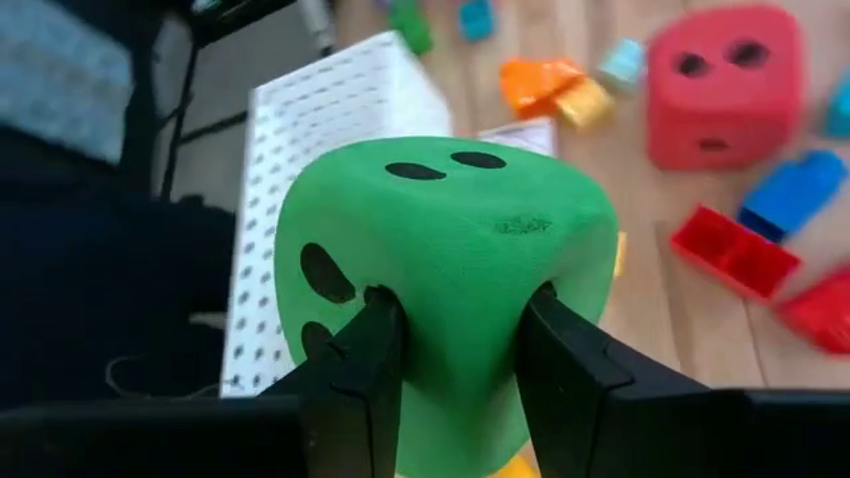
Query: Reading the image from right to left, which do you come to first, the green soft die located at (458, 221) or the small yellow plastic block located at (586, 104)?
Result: the small yellow plastic block
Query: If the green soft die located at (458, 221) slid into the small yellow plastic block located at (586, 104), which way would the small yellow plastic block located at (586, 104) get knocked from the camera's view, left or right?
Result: right
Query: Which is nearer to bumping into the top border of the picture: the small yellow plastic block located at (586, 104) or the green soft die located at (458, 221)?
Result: the small yellow plastic block
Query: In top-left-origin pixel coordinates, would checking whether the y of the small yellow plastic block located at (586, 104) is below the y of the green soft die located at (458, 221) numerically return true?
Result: yes
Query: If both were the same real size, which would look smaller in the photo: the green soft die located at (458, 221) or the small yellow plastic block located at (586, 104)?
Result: the small yellow plastic block
